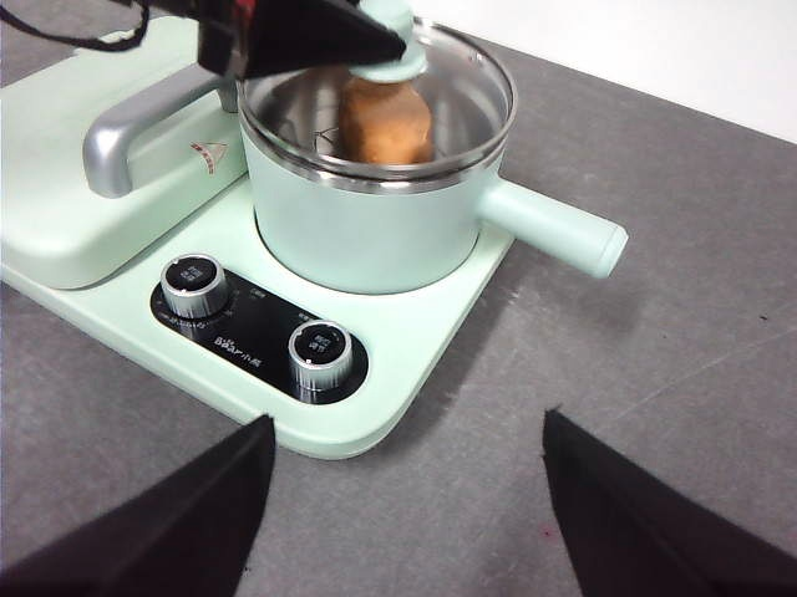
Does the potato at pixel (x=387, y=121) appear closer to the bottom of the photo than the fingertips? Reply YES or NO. NO.
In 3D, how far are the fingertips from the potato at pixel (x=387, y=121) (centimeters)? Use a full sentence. Right now, the potato at pixel (x=387, y=121) is 23.4 centimeters from the gripper tips.
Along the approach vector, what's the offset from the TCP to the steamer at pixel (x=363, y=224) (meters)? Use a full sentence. The approach-axis offset between the TCP and the steamer at pixel (x=363, y=224) is 0.187 meters.
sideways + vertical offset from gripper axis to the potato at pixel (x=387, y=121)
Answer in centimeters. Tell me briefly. Move 1.2 centimeters to the left and 5.0 centimeters up.
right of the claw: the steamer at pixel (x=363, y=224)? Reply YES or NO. NO
